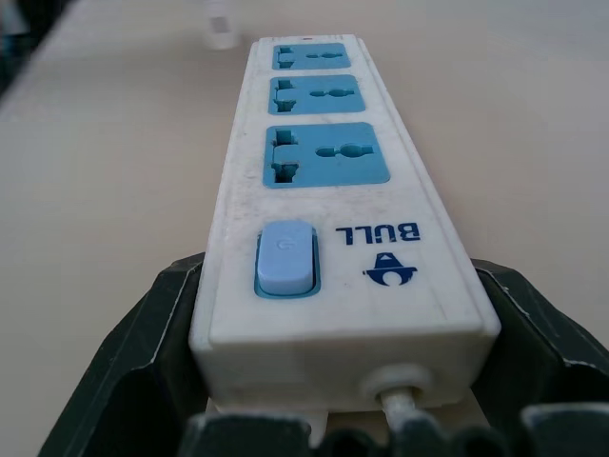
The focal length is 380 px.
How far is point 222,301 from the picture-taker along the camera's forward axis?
6.9cm

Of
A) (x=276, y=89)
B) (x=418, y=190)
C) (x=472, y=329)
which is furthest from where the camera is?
(x=276, y=89)

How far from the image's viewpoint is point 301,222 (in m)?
0.08

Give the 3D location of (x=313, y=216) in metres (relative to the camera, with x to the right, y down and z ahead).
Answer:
(0.003, -0.003, 0.085)

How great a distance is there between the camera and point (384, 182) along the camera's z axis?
94mm

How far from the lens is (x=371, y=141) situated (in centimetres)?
11.0

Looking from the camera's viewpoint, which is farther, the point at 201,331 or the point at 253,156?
the point at 253,156

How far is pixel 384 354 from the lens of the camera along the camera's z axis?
6.6 centimetres

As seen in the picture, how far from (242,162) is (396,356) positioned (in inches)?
2.59

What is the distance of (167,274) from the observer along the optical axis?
7.5 centimetres

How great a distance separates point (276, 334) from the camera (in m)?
0.06

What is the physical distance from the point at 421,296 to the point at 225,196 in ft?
0.17

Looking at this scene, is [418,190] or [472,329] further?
[418,190]

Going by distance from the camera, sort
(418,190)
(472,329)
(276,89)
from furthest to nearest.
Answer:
1. (276,89)
2. (418,190)
3. (472,329)

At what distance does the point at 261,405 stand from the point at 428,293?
0.04 meters

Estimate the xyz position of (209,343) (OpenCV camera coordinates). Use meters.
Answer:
(-0.015, 0.020, 0.063)

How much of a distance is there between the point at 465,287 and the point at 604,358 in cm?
2.2

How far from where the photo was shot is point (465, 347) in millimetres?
66

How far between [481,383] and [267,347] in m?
0.04

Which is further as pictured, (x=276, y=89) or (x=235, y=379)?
(x=276, y=89)

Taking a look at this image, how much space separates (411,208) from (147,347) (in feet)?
0.20

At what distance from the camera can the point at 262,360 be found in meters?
0.07

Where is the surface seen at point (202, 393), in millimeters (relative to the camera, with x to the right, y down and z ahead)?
(-18, 31, 69)
